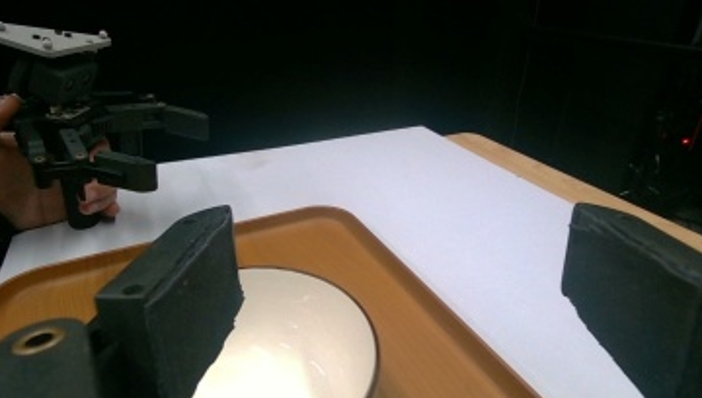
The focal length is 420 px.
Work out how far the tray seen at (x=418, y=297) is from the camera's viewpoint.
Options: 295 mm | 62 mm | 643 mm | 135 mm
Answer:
295 mm
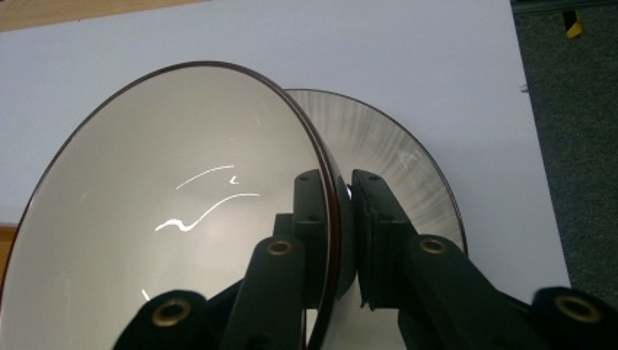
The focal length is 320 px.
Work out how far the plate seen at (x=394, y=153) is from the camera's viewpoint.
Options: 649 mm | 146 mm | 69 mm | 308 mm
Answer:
146 mm
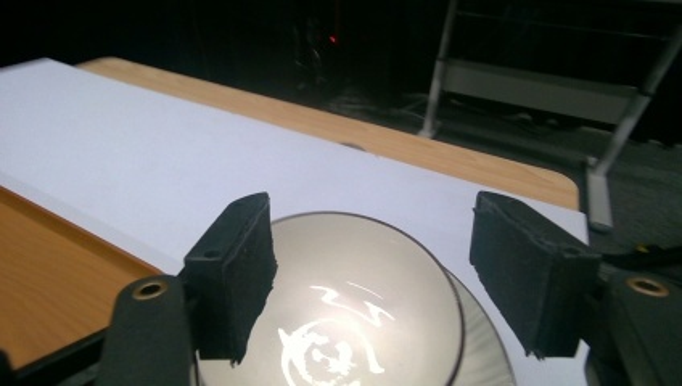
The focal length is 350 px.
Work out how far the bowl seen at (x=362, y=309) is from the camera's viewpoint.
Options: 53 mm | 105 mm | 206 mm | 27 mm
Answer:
206 mm
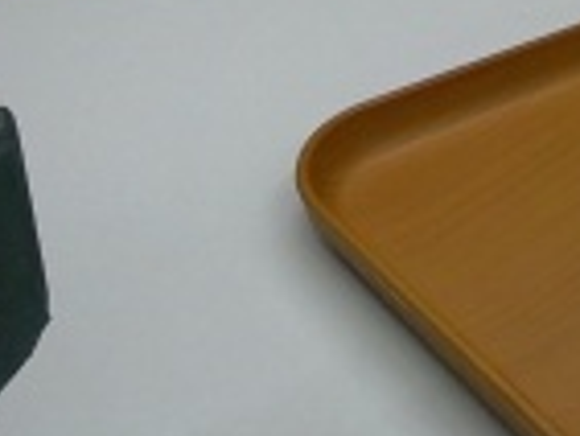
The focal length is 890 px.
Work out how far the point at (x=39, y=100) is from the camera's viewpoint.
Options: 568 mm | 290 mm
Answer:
290 mm
